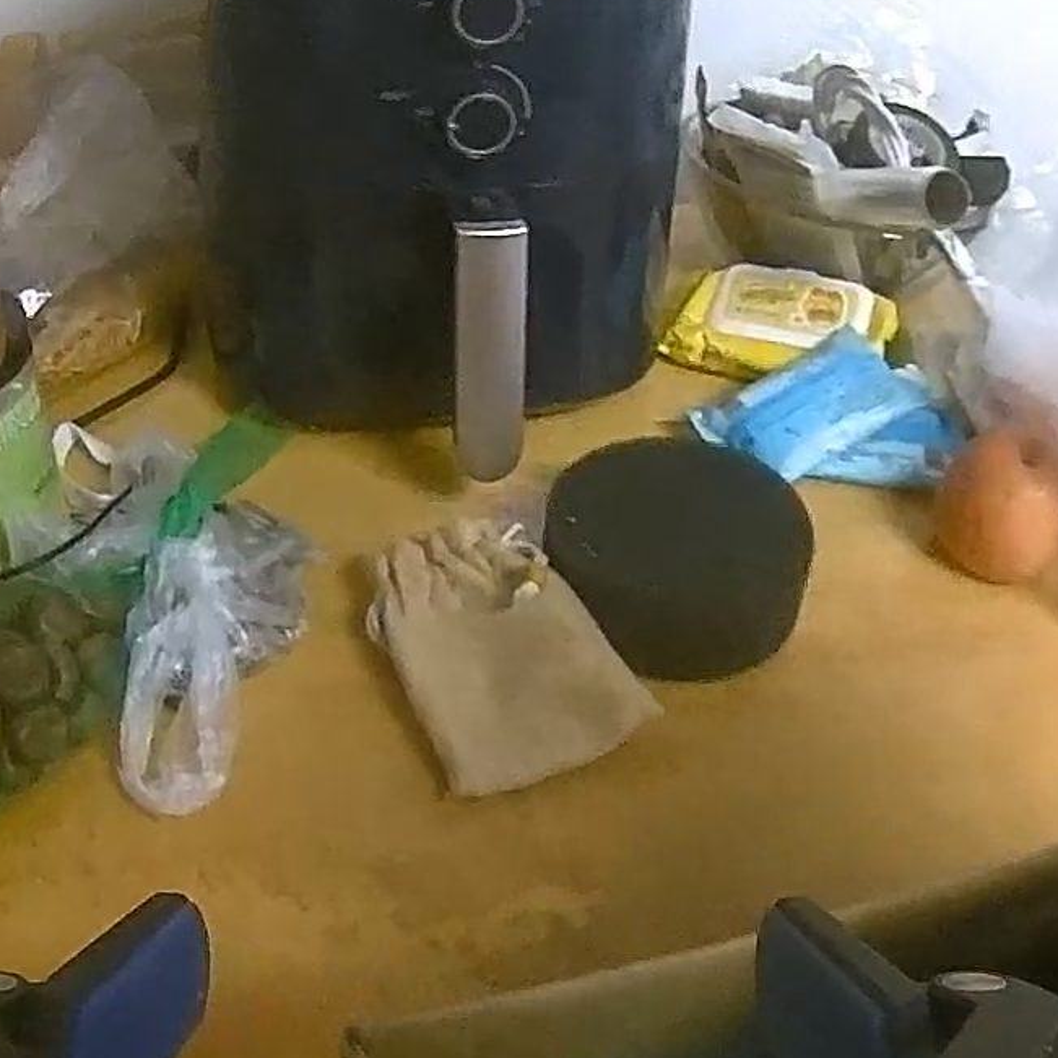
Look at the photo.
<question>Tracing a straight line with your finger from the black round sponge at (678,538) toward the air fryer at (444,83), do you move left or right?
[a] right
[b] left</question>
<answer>[b] left</answer>
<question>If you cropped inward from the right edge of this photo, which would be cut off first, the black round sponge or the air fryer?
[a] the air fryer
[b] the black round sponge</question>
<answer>[b] the black round sponge</answer>
